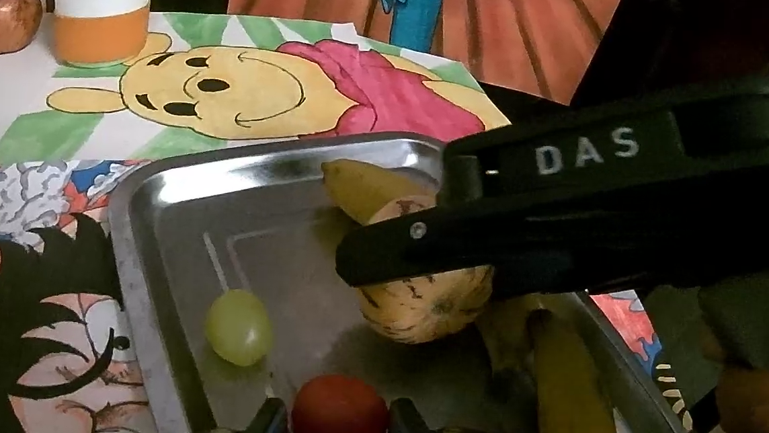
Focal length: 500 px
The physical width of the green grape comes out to 0.9 inches.
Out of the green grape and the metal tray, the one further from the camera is the metal tray.
